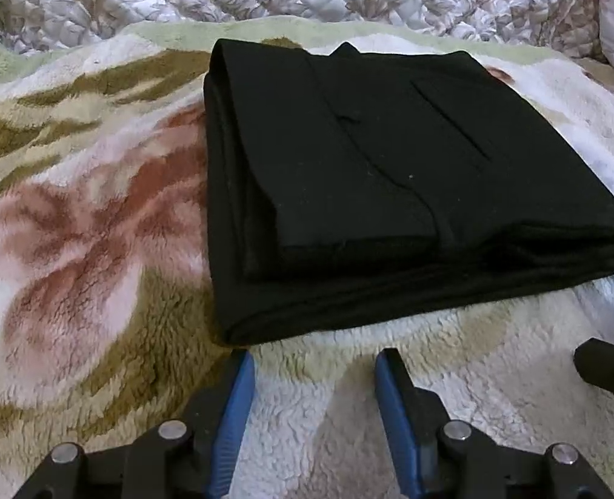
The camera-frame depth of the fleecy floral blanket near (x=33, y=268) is 6.0 inches.
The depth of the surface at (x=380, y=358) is 4.4 inches.
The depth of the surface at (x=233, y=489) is 3.7 inches.
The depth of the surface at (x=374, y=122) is 6.6 inches.
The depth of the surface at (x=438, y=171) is 5.7 inches.
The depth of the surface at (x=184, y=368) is 4.6 inches.
